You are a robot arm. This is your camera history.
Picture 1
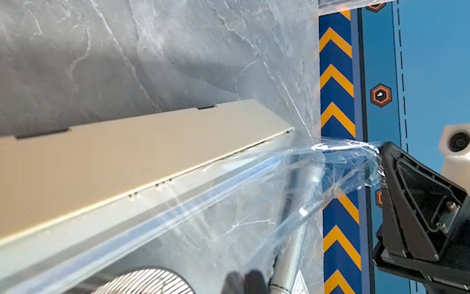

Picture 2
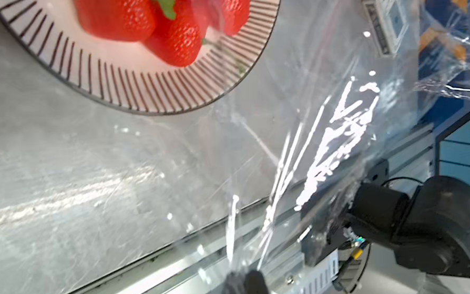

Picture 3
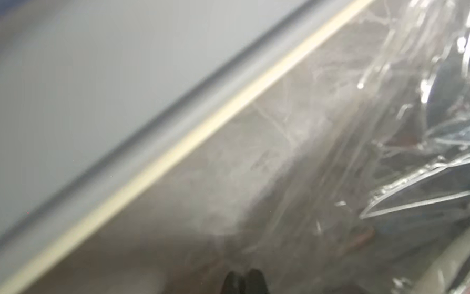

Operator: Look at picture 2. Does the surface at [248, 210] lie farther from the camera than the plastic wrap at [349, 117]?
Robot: no
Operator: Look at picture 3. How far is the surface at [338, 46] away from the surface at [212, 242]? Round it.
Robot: The distance separating the surface at [338, 46] and the surface at [212, 242] is roughly 7 cm.
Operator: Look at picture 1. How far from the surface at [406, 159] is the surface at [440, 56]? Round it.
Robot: The surface at [440, 56] and the surface at [406, 159] are 50 cm apart.
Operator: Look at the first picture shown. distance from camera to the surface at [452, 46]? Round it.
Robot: The distance between the camera and the surface at [452, 46] comes out to 65 cm.
